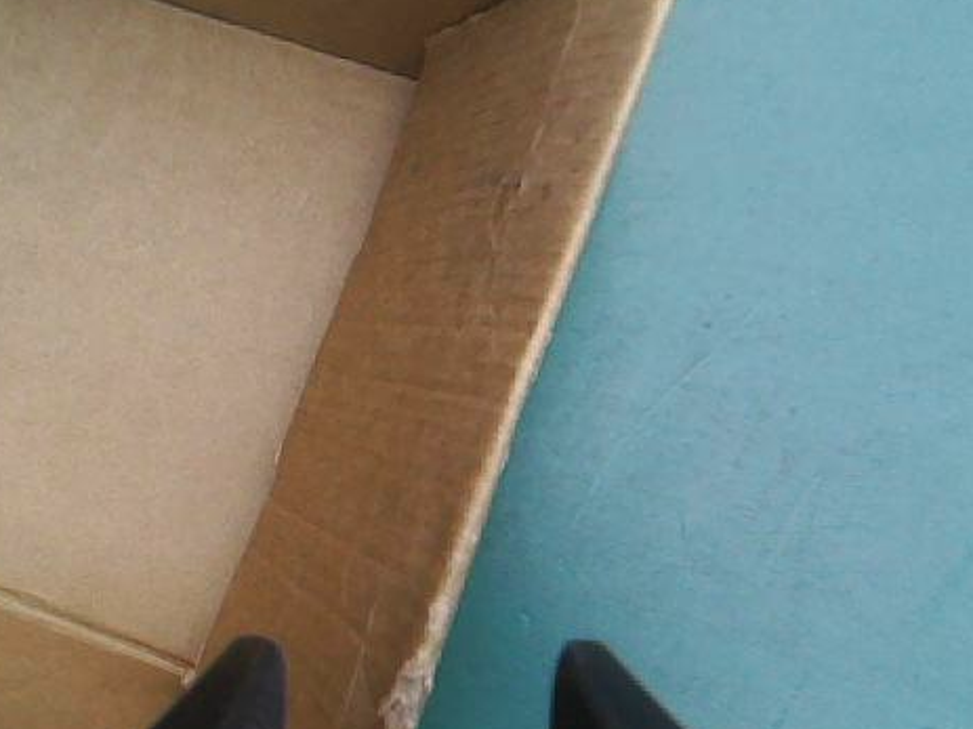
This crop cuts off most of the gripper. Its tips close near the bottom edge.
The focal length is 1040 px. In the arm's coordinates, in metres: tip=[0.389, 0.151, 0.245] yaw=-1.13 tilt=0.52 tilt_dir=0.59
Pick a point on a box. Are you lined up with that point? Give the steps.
Box: at (148, 301)
Spot straight below the gripper: (456, 649)
Offset right in the image ≈ -0.088 m
Offset up in the image ≈ 0.095 m
Image right, in the arm's axes = (cos(yaw), sin(yaw)) = (cos(-1.13), sin(-1.13)) = (0.427, -0.904)
Image up, in the arm's axes = (-sin(yaw), cos(yaw)) = (0.904, 0.427)
Move = offset right · image right + offset up · image up = -0.088 · (0.427, -0.904) + 0.095 · (0.904, 0.427) = (0.048, 0.120) m
New position = tip + move = (0.389, 0.151) + (0.048, 0.120) = (0.437, 0.271) m
Length of the move = √(0.048² + 0.120²) = 0.129 m
Lined up (within 0.02 m)? 0.129 ≥ 0.02, so no
